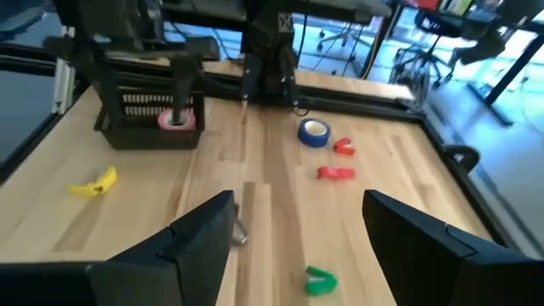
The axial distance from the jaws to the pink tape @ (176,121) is 23.7cm.
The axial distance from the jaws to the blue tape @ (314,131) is 43.2cm.
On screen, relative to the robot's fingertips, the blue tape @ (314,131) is higher.
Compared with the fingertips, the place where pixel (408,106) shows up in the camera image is higher.
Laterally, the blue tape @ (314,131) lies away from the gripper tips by 6.0cm to the right.
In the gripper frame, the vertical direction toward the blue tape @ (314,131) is down.
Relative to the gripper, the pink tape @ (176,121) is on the left.
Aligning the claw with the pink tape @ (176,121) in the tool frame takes 13.7cm to the left and 2.7cm down.
